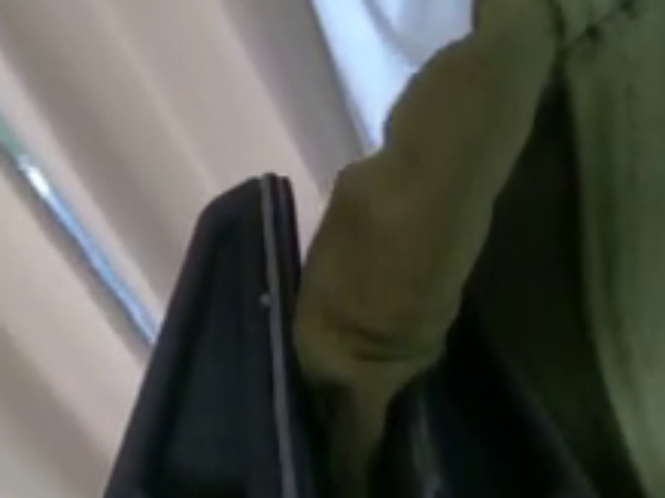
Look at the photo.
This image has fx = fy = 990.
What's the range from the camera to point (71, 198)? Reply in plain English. 83.8 cm, roughly.
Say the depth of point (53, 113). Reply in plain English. About 77.8 cm from the camera.
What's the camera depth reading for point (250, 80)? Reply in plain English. Maybe 85.1 cm.
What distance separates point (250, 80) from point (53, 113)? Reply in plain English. They're about 17.4 cm apart.
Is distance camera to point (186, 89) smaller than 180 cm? Yes
